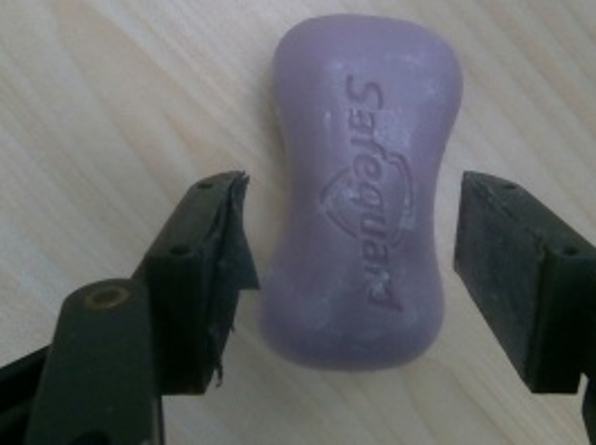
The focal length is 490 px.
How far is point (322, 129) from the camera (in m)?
0.121
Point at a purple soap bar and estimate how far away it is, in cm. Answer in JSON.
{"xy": [369, 86], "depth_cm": 12.1}
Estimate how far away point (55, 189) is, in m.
0.140
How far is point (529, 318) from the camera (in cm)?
7.5
